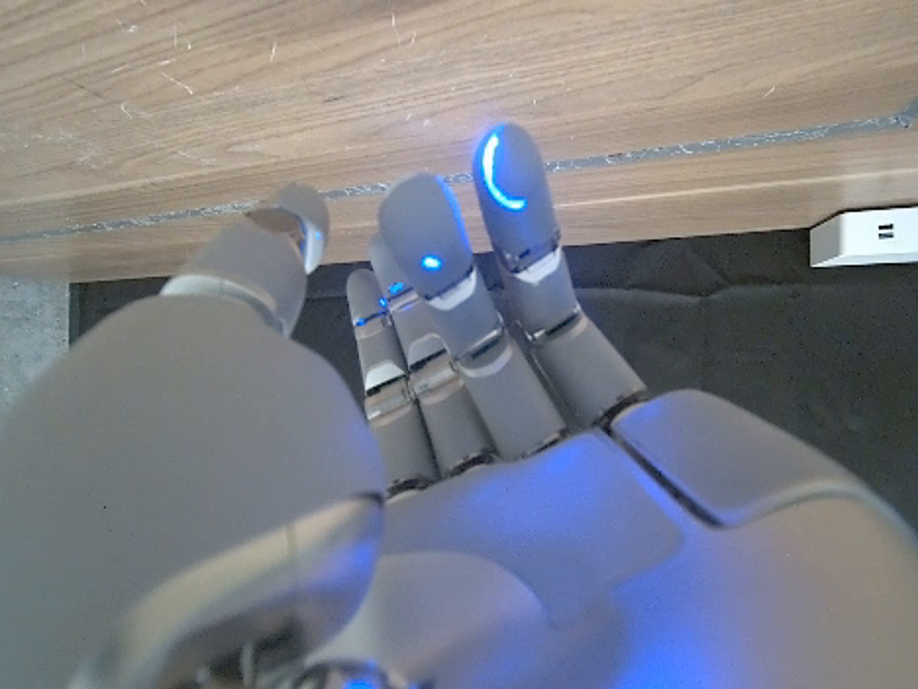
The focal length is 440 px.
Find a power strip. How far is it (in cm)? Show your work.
Location: (905, 228)
Endpoints: (907, 209), (911, 261)
Size in the image = √((911 − 907)² + (261 − 209)²) = 52 px
Actual size ≈ 5.4 cm
Distance = focal length × actual size ÷ size in the image = 440 × 5.4 ÷ 52 = 45.7 cm
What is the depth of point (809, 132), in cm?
31.1
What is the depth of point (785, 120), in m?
0.295
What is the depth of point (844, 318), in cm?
53.4
